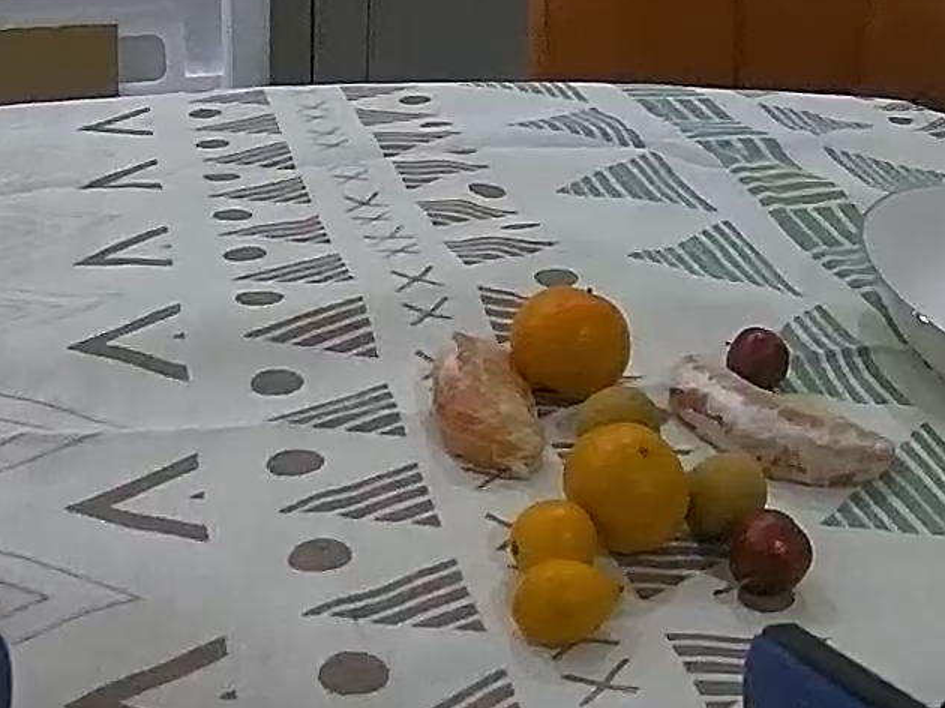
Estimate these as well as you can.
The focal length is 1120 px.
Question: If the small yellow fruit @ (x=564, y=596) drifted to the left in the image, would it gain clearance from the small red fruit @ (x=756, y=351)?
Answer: yes

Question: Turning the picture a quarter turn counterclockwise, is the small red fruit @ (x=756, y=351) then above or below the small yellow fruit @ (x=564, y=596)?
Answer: above

